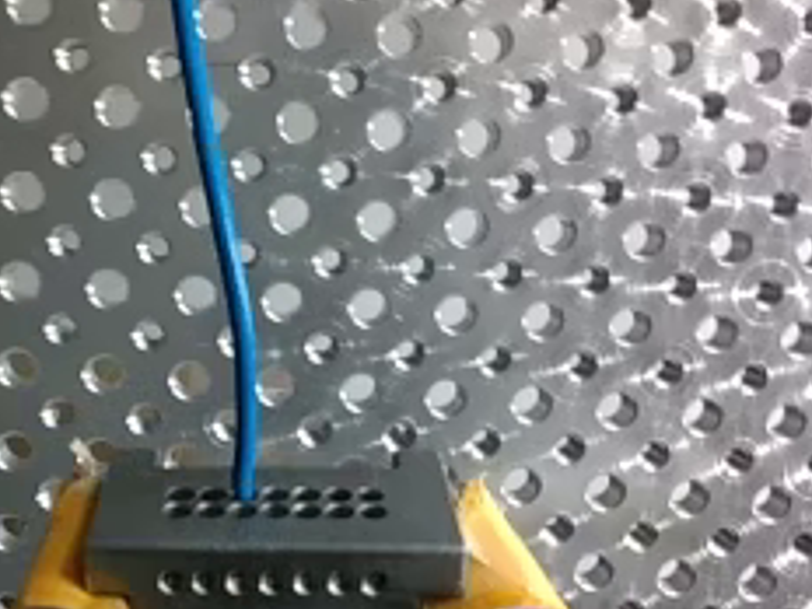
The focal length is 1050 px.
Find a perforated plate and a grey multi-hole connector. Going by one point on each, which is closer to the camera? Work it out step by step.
Perforated plate: at (614, 155), depth ~ 23.6 cm
Grey multi-hole connector: at (330, 554), depth ~ 11.3 cm
Depths: 11.3 < 23.6
Answer: grey multi-hole connector
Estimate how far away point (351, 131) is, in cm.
23.4
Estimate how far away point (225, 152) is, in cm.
23.4
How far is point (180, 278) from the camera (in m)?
0.239
